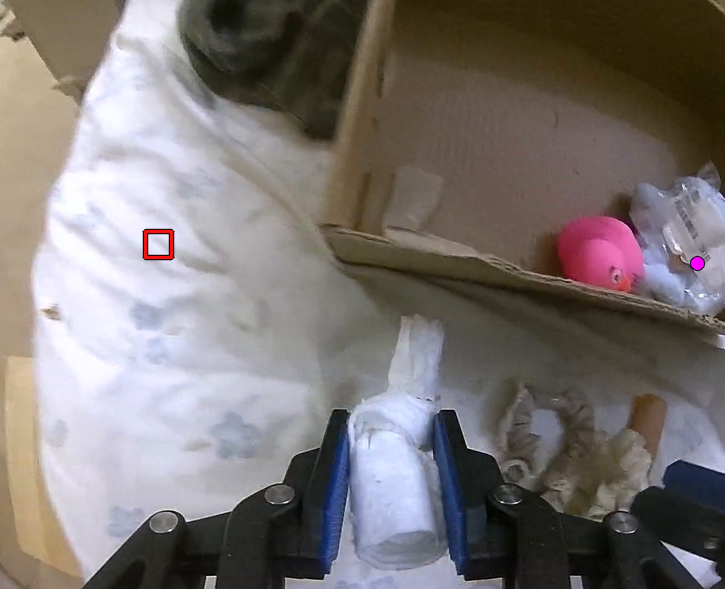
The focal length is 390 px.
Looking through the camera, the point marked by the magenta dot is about 14.5 cm away.
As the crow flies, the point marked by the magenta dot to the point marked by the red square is 28.0 cm.
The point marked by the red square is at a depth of 18.0 cm.
